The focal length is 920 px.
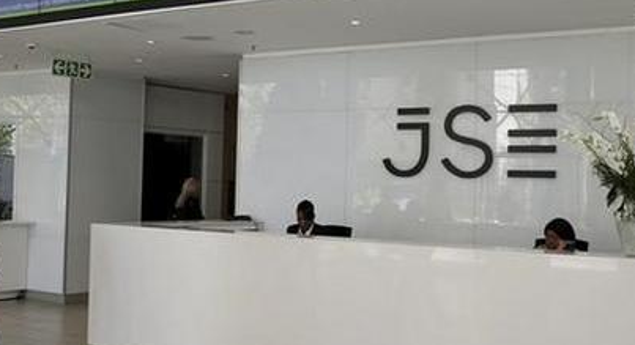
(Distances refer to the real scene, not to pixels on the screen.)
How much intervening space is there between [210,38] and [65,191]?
4111 mm

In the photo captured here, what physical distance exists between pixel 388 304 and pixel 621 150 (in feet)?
6.45

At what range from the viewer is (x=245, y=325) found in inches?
294

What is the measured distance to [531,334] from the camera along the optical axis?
612 centimetres

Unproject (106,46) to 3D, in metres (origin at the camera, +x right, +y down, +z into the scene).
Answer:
(-2.37, -1.42, 10.28)

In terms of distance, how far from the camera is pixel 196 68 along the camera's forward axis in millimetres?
12284

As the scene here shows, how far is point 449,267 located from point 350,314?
0.90 metres

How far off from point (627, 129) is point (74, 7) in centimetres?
515

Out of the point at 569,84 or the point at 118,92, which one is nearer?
the point at 569,84

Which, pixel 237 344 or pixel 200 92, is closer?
pixel 237 344

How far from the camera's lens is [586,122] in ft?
27.5

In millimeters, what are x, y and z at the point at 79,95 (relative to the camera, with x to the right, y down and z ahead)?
(-3308, -1076, 12756)

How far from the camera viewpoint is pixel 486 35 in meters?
8.90

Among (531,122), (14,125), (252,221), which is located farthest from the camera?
(14,125)

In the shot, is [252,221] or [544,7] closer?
[544,7]

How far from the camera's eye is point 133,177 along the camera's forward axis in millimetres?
13654

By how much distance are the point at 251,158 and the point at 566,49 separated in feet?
13.0

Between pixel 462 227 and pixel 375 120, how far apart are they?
59.7 inches

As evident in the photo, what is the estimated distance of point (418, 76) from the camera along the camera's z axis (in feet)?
30.9

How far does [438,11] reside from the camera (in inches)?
300

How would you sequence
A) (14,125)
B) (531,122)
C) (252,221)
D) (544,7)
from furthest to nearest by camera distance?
(14,125) > (252,221) > (531,122) > (544,7)

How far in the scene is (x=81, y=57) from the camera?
37.2ft

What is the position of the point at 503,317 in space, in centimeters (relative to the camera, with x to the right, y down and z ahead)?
(125, 97, 622)
